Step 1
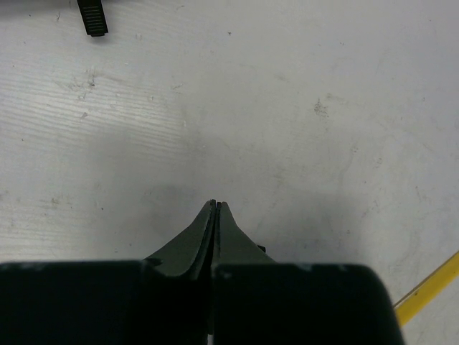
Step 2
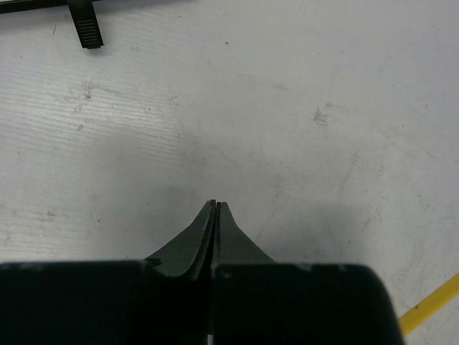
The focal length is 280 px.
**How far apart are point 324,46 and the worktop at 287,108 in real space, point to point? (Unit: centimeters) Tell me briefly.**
approx 6.8 cm

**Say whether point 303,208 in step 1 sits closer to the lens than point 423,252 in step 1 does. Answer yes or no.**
Yes

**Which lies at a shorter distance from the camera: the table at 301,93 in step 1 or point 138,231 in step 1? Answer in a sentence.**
Point 138,231 in step 1 is closer.

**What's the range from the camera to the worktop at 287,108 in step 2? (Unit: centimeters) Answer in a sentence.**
I'd say 24.7 cm.

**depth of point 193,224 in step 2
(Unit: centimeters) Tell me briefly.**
Roughly 10.8 cm.

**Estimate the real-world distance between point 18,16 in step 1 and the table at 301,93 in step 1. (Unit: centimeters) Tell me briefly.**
approx 21.4 cm

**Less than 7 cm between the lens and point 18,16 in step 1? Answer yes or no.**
No

